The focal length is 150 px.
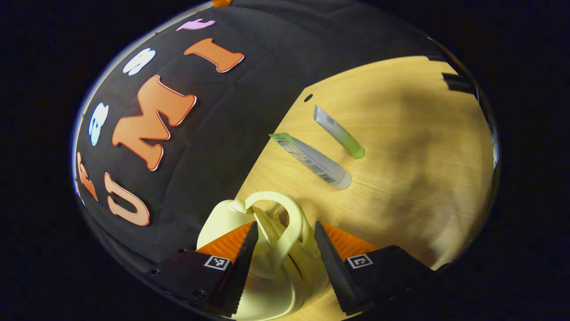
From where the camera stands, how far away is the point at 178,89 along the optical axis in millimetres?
389

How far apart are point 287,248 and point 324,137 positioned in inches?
11.76

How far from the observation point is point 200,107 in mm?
475

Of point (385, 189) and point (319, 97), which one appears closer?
point (385, 189)

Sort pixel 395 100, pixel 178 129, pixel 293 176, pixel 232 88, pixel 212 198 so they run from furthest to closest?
1. pixel 212 198
2. pixel 232 88
3. pixel 178 129
4. pixel 293 176
5. pixel 395 100

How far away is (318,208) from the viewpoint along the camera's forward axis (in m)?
0.247

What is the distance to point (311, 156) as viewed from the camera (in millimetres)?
171

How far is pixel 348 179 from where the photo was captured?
0.214 metres

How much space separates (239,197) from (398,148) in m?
0.628

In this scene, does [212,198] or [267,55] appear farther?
[212,198]

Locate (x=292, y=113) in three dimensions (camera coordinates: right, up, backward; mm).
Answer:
(34, 264, -631)

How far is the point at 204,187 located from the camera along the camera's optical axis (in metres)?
0.573

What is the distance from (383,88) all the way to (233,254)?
441 mm

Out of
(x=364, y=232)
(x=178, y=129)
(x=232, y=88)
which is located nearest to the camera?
(x=364, y=232)

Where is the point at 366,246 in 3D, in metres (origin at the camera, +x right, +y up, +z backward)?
(0.062, -0.072, -0.078)

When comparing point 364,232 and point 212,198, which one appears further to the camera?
point 212,198

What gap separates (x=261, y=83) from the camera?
0.555 meters

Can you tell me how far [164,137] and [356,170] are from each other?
0.658 m

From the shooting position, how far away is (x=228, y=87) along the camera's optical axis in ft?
1.700

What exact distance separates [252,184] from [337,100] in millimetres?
472

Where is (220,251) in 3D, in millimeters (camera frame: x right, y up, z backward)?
(-47, -73, -78)

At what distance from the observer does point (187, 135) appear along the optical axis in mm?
478

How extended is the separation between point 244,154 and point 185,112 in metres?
0.353
